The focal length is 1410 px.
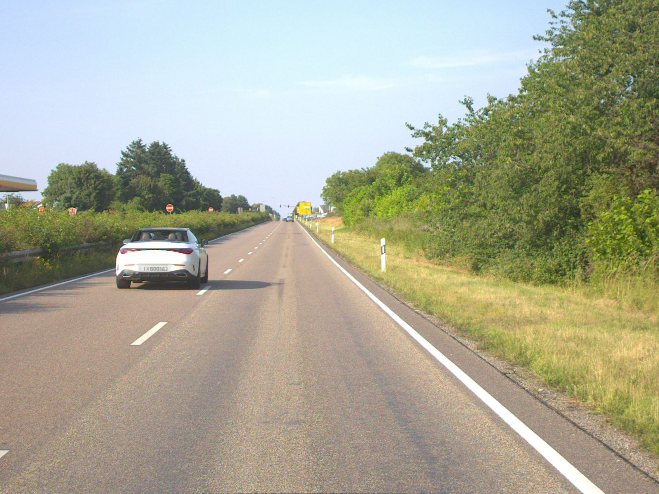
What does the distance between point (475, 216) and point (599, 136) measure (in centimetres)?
920

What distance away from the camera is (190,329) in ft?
64.5

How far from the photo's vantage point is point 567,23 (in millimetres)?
46780

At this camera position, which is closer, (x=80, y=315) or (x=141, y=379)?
(x=141, y=379)

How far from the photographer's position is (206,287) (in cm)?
3063

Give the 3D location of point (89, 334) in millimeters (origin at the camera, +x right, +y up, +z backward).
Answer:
(-3207, -1156, -18833)

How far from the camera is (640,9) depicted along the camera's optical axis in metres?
54.5

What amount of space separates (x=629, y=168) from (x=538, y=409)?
30025 millimetres

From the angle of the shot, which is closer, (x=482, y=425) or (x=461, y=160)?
(x=482, y=425)

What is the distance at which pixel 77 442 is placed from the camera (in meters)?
9.68

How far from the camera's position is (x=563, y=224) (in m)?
43.8

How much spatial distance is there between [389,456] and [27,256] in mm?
25211

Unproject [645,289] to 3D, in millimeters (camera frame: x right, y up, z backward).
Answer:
(6592, -876, -29574)

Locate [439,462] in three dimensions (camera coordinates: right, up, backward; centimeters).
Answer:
(70, -137, -902)

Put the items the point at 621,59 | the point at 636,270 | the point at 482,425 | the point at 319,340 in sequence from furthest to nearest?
the point at 621,59 > the point at 636,270 > the point at 319,340 > the point at 482,425

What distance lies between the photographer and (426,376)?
46.1 ft

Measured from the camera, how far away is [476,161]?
1882 inches

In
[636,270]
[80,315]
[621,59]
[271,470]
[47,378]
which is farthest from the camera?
[621,59]

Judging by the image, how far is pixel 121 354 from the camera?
52.9 ft

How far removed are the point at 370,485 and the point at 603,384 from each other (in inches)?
218

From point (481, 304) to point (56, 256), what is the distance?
15689 millimetres

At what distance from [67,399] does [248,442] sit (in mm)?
2830

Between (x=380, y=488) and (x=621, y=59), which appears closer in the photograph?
(x=380, y=488)
